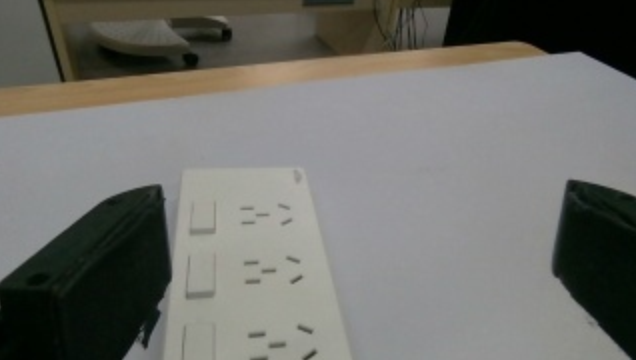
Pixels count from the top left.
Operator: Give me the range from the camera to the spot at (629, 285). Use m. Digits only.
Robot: 0.075
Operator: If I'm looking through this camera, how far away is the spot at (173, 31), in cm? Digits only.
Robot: 184.9
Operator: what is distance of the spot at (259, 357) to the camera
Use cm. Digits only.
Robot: 19.6
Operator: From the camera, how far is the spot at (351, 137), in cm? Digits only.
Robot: 39.5
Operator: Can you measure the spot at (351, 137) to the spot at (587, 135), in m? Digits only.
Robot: 0.261
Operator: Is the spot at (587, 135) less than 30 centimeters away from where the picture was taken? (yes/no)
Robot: no
